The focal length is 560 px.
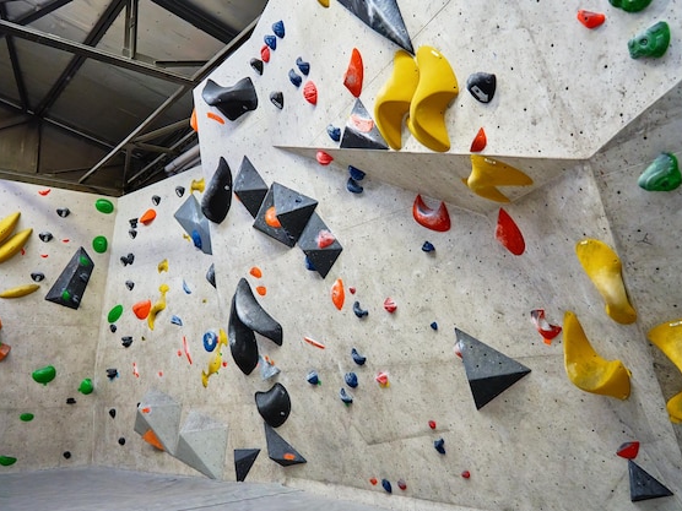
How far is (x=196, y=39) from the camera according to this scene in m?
5.66

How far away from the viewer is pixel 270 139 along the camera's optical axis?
3.37 m

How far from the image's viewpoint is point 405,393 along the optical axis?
2.99 m

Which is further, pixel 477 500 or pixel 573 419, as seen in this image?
pixel 477 500

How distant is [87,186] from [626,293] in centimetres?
669

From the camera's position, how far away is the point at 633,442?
2.08m

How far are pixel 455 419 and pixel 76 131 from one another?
8138 mm

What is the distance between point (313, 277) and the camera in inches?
131

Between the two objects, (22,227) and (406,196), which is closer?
(406,196)

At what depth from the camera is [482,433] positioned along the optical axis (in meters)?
2.63

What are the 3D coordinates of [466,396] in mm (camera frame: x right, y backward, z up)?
(600, -2661, -673)

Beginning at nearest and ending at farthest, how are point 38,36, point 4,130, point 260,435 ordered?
1. point 260,435
2. point 38,36
3. point 4,130

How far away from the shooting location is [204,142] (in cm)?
397

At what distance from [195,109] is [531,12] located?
2.89 meters

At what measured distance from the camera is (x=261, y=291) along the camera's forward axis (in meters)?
3.76

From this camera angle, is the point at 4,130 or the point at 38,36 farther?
the point at 4,130

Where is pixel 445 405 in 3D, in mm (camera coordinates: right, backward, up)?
(524, -2789, -748)

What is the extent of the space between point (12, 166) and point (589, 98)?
9.23 m

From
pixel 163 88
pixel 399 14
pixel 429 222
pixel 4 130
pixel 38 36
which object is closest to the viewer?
pixel 399 14

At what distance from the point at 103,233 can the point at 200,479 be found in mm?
2876

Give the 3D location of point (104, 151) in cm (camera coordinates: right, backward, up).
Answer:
(-390, -925, 172)

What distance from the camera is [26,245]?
5.53 m

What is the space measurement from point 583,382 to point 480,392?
57 centimetres
